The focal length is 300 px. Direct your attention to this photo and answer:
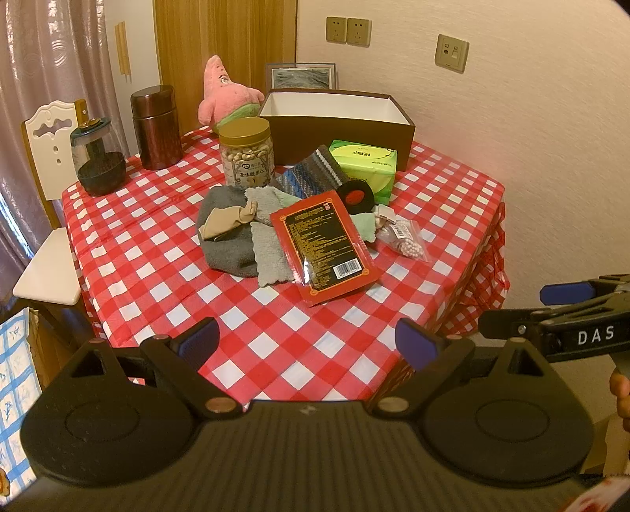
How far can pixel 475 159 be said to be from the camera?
0.676m

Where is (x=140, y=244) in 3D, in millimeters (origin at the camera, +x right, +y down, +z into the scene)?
(-290, -10, 451)

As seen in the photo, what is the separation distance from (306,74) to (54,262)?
115.0 cm

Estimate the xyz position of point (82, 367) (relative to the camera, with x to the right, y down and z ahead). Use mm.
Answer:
(-69, 36, 64)

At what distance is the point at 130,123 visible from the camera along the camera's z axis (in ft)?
3.763

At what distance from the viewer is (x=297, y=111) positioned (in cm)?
78.0

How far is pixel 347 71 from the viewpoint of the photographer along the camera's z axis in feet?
2.676

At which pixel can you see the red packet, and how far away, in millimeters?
(324, 246), 415 millimeters

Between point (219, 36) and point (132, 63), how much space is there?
0.375 m

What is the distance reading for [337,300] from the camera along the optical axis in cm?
39.1

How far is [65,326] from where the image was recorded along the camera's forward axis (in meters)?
0.956

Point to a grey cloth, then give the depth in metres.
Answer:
[226, 247], 0.421 metres

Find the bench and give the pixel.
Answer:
[49, 269]

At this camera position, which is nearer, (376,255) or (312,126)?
(376,255)

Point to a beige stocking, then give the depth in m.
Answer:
(228,218), 0.433 m

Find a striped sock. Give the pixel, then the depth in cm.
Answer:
[315, 171], 50.7 cm

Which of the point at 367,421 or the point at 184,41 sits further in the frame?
the point at 184,41

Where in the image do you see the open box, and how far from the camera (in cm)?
(342,136), 59.0 cm

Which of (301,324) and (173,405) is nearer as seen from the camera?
(173,405)

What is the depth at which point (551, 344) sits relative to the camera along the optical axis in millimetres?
103

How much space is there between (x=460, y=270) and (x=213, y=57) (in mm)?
823

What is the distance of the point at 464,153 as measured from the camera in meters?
0.692

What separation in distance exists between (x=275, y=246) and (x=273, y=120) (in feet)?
0.990
